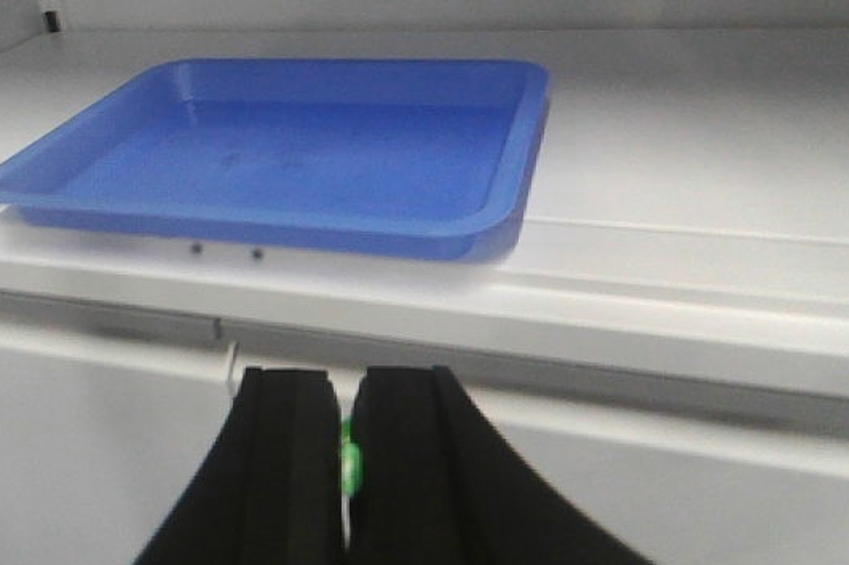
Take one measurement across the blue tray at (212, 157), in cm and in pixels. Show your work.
Real span: about 33.2 cm
Opposite edges: (15, 156), (534, 160)
Apparent span = sqrt((534 - 15)^2 + (160 - 156)^2) = 519 px
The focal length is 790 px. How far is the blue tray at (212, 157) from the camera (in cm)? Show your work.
Distance from the camera = focal length * real span / apparent span = 790 * 33.2 / 519 = 50.5 cm
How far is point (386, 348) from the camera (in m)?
0.414
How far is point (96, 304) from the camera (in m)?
0.479
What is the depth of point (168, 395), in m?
0.490
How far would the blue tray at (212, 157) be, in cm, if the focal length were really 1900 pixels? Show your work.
Distance from the camera = focal length * real span / apparent span = 1900 * 33.2 / 519 = 121.5 cm
